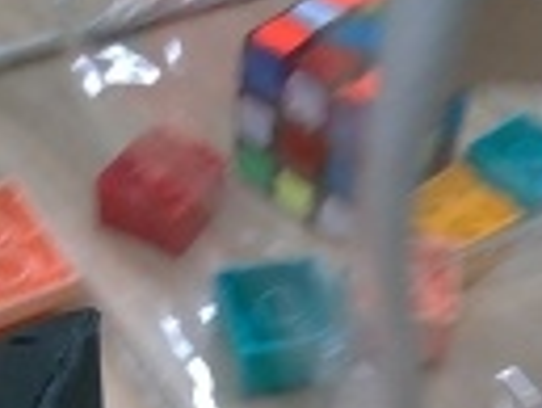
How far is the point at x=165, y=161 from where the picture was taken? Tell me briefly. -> Somewhere near 301 mm.
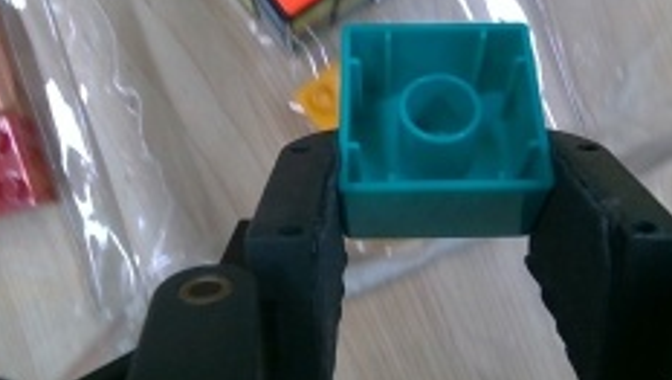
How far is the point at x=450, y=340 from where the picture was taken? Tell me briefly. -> Somewhere near 243 mm.
